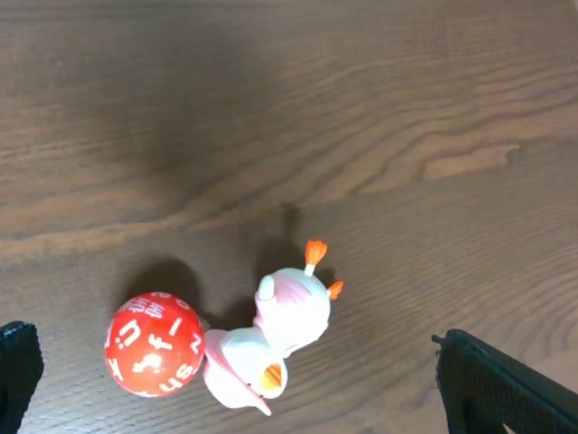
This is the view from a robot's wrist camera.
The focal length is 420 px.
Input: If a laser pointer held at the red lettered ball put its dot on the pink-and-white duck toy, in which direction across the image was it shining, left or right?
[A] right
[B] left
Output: A
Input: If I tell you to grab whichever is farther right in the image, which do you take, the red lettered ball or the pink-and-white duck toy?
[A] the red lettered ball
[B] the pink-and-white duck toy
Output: B
